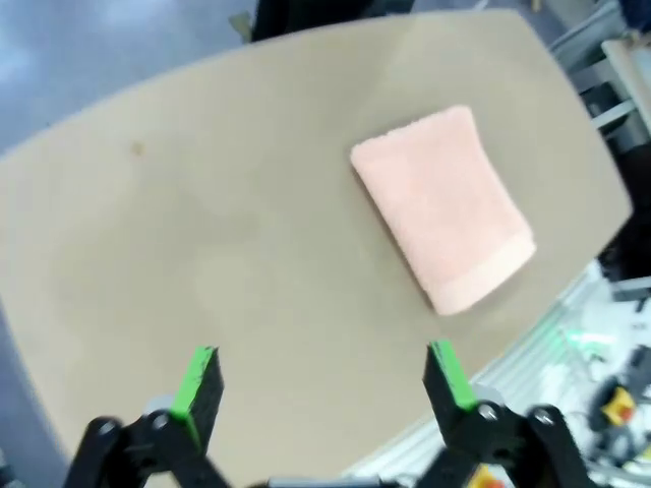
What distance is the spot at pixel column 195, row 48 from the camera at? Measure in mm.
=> Close to 1429mm.
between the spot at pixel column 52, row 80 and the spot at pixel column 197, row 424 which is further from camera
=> The farther one is the spot at pixel column 52, row 80.
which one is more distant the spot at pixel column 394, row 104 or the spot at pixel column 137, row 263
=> The spot at pixel column 394, row 104, it's more distant.
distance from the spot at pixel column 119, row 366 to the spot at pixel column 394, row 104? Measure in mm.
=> It comes to 536mm.
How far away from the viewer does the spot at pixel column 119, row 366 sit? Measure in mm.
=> Maybe 374mm.
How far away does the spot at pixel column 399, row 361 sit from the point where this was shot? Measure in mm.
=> That's 467mm.
